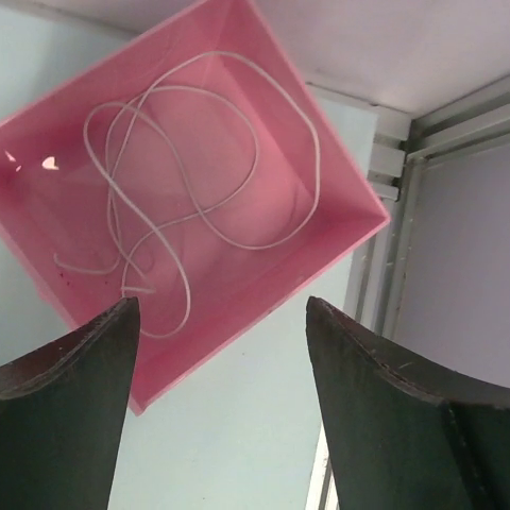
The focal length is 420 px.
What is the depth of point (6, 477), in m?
0.063
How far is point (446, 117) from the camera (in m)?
0.310
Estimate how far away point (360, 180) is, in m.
0.223
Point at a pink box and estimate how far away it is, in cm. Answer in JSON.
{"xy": [27, 170], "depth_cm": 25.1}
